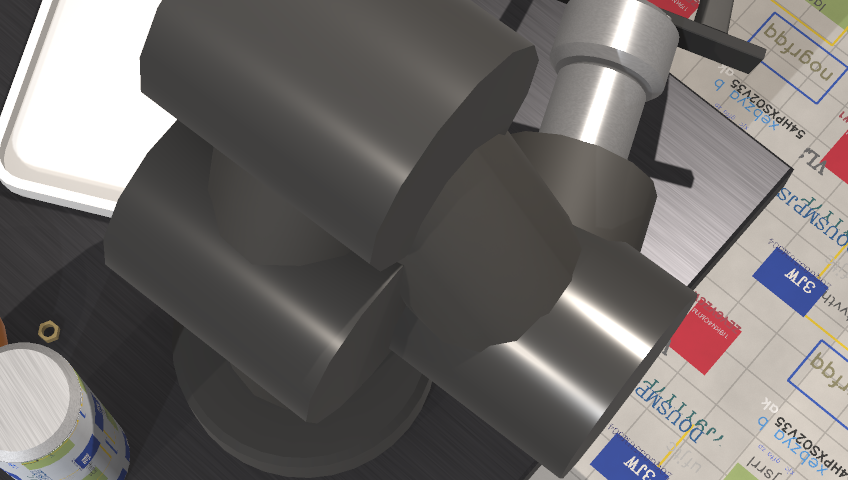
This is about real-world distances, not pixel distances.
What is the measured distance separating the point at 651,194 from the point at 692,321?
0.79 meters

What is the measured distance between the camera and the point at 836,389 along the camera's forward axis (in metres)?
1.48

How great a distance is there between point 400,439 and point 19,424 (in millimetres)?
210

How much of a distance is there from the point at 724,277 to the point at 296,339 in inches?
36.84

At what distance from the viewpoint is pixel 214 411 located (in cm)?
80.5

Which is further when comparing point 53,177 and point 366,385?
point 53,177

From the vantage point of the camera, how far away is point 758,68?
158.4 cm

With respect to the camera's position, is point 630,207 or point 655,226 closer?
point 630,207

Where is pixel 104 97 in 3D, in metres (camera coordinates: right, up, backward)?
(-0.174, 0.077, -0.893)

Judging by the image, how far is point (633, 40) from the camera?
738 mm

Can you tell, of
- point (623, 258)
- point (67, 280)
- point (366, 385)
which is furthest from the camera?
point (67, 280)

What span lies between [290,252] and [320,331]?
3.3 centimetres

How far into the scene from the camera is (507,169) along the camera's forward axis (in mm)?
639

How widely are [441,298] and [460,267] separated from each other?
0.02 m

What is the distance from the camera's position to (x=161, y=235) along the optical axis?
65.4 centimetres

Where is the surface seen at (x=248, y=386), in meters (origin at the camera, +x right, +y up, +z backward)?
(-0.086, -0.071, -0.802)

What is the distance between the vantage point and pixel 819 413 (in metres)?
1.48

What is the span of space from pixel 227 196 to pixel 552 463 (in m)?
0.18

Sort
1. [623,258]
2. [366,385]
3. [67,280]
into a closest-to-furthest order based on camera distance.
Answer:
[623,258] < [366,385] < [67,280]

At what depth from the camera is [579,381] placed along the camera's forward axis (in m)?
0.67

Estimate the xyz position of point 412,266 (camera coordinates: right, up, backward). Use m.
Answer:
(-0.004, -0.010, -0.640)

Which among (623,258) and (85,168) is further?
(85,168)

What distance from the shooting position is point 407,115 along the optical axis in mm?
555
